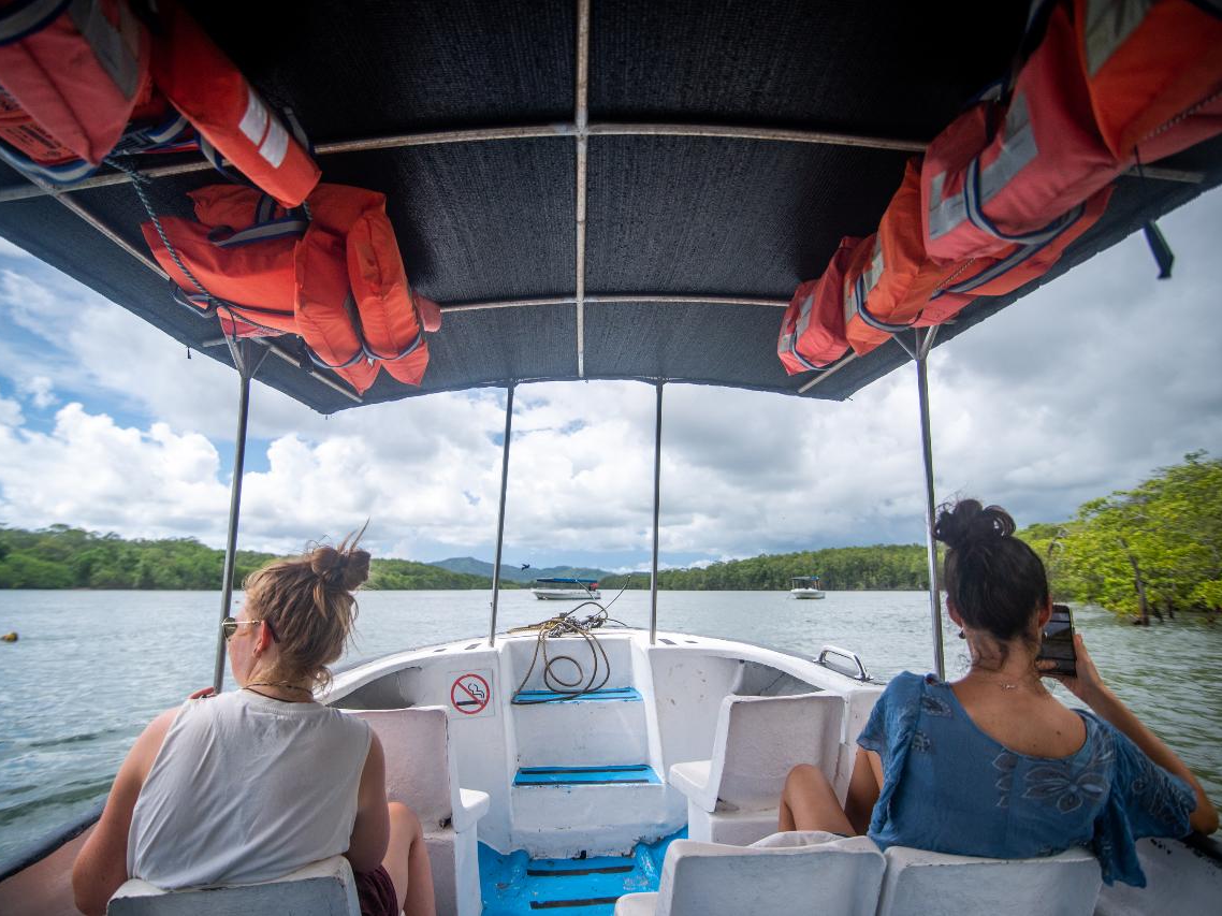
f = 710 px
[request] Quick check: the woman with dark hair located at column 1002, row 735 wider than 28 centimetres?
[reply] yes
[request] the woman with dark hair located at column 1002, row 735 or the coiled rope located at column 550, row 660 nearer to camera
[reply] the woman with dark hair
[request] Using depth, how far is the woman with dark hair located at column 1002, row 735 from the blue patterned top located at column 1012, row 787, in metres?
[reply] ~0.060 metres
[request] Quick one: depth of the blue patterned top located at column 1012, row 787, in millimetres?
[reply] ~870 millimetres
